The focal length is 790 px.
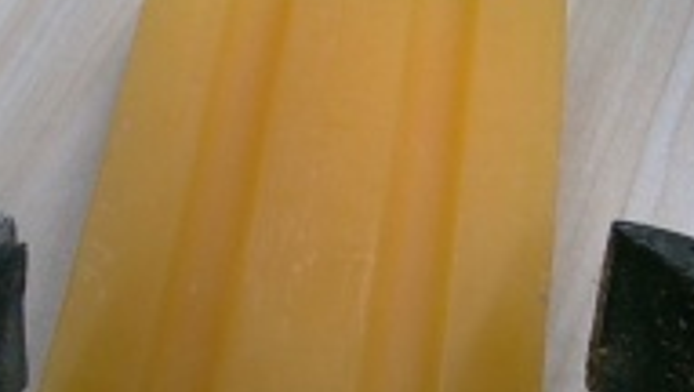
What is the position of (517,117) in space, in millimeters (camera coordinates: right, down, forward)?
(26, -12, 129)

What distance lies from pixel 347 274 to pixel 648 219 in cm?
7.1

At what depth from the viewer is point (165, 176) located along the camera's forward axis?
12.2 centimetres

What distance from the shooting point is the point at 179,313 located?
115 mm

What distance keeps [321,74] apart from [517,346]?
52 millimetres

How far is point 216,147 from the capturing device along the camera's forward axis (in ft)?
0.410

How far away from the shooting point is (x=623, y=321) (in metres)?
0.098

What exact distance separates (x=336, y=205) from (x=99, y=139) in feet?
0.203

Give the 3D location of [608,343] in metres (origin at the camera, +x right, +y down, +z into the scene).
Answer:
(0.034, 0.020, 0.109)

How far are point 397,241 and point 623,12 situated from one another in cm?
8.7

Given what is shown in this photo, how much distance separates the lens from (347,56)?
13.1cm

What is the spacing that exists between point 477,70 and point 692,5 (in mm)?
71

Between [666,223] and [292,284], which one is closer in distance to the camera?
[292,284]

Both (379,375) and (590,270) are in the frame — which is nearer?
(379,375)

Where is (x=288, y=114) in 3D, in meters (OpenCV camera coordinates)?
(-0.010, -0.013, 0.126)

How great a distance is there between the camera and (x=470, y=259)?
120mm

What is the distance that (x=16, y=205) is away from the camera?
0.495 feet

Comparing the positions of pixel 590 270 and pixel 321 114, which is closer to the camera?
pixel 321 114

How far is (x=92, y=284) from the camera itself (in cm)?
11.5

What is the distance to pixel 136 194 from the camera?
12.1cm

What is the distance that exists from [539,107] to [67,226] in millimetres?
90
